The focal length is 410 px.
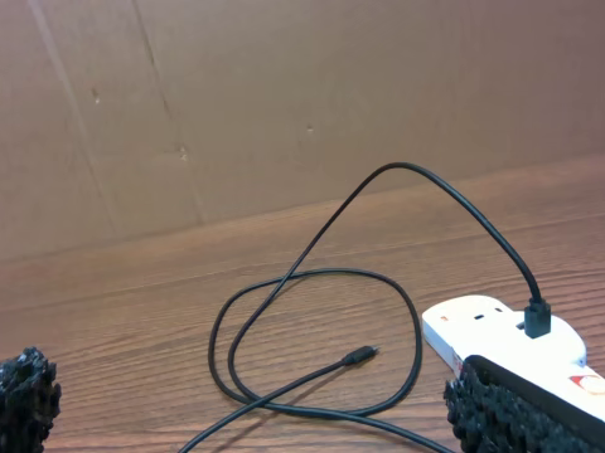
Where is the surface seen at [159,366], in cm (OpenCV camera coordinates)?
(-13.5, 13.2, 37.3)

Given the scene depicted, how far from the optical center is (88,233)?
25.55 inches

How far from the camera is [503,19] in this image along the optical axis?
1.769 feet

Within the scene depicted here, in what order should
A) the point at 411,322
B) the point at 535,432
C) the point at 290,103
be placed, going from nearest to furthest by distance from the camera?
1. the point at 535,432
2. the point at 411,322
3. the point at 290,103

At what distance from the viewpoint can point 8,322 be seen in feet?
1.60

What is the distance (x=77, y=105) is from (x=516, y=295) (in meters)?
0.60

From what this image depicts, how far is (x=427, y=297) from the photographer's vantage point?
397 millimetres

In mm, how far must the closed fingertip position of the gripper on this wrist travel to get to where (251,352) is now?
290

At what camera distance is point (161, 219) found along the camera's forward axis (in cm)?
64.2

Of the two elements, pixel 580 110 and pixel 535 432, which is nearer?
pixel 535 432

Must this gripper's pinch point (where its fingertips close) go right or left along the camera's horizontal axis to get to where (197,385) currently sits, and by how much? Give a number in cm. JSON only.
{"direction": "left", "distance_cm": 8.1}

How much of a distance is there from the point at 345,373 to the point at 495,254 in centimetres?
21.4

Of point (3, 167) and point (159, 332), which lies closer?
point (159, 332)

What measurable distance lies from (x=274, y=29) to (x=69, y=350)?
0.46m

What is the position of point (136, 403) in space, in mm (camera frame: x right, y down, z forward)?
(-142, 152, 336)

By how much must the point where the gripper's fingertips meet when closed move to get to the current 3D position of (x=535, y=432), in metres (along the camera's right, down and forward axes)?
(0.050, 0.001, -0.020)

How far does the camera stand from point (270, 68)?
21.82 inches

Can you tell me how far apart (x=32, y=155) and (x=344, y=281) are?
515mm

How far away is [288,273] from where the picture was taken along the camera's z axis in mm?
463

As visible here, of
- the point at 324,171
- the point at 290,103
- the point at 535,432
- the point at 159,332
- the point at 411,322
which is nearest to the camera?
the point at 535,432

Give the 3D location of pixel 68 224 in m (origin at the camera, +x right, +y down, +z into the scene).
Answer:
(-0.388, -0.003, 0.641)

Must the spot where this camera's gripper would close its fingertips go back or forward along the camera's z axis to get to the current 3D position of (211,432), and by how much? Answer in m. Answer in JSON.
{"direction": "forward", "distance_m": 0.196}

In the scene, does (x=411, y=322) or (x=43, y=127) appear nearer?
(x=411, y=322)

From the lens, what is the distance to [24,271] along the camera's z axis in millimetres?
616

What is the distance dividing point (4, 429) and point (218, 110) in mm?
548

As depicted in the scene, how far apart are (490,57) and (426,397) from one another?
1.498 ft

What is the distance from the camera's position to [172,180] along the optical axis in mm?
615
